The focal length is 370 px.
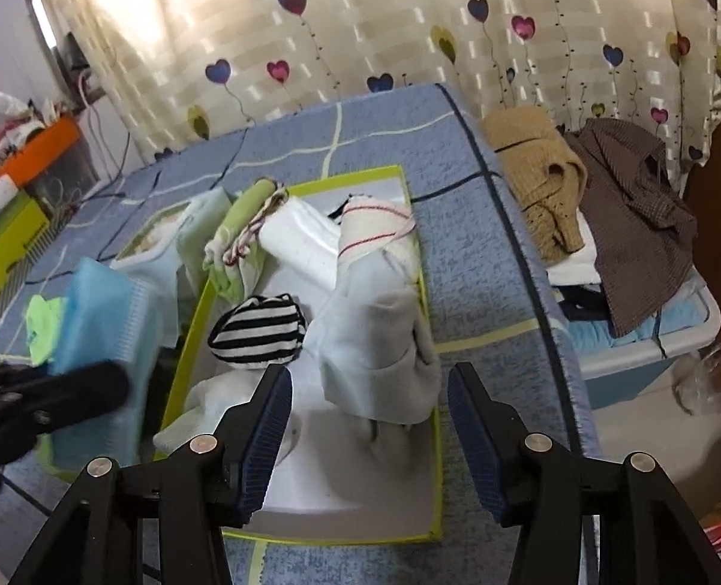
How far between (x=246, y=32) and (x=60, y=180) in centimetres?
59.4

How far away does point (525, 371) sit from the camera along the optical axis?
0.18 m

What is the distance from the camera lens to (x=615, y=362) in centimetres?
49.7

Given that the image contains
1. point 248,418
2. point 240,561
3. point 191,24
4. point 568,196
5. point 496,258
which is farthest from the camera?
point 191,24

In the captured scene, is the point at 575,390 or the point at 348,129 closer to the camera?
the point at 575,390

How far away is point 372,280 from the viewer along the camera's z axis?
0.553 feet

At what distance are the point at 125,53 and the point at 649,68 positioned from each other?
1039mm

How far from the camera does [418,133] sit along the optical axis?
39.9 centimetres

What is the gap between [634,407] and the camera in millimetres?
721

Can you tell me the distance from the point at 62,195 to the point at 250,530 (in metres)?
0.92

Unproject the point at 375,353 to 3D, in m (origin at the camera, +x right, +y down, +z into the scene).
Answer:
(0.006, 0.025, 0.151)

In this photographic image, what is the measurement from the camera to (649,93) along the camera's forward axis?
495mm

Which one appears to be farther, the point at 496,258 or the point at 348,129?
the point at 348,129

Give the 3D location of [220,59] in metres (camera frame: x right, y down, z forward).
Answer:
(-0.247, -0.401, 0.515)

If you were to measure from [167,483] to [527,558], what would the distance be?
7.0 centimetres

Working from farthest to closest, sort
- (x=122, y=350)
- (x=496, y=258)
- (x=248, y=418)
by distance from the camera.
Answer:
1. (x=496, y=258)
2. (x=122, y=350)
3. (x=248, y=418)

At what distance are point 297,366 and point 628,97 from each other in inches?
32.09

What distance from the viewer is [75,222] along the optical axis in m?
0.58

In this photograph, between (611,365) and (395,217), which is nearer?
(395,217)

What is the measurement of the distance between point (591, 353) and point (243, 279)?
0.53 m

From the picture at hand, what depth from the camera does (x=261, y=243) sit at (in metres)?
0.27

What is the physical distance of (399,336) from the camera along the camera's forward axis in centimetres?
15.1

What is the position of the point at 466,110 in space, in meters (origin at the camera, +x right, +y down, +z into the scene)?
(0.132, -0.227, 0.409)
